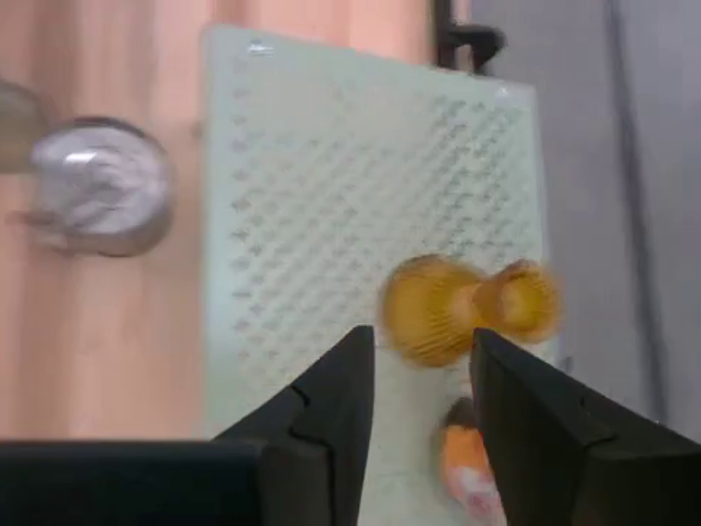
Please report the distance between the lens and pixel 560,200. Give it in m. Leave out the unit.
1.717
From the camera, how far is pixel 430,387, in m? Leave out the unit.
0.285
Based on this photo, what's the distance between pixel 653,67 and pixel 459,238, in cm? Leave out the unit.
229.6
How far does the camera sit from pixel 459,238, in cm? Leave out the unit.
30.8
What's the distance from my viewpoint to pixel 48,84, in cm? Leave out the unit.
37.7
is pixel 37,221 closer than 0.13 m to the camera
no
